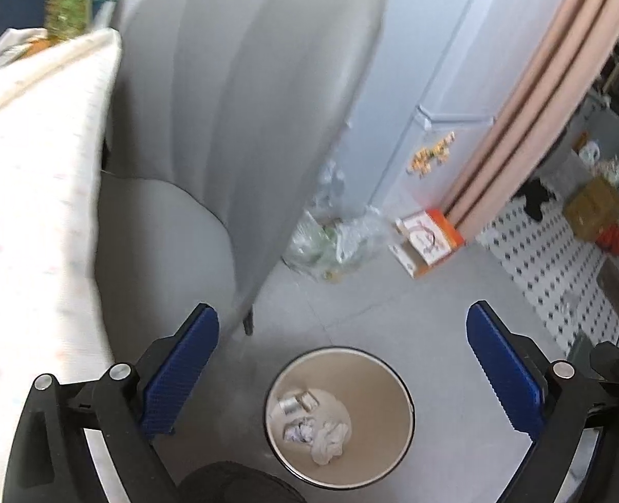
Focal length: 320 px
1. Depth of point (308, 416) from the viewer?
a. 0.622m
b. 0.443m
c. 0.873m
a. 0.622m
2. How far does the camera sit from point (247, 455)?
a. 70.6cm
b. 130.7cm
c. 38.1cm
a. 70.6cm
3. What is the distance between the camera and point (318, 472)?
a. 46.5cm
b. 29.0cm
a. 46.5cm
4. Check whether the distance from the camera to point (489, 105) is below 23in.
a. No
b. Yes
a. No
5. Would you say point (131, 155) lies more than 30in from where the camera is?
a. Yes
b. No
b. No
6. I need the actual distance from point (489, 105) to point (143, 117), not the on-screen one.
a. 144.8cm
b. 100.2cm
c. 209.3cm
b. 100.2cm
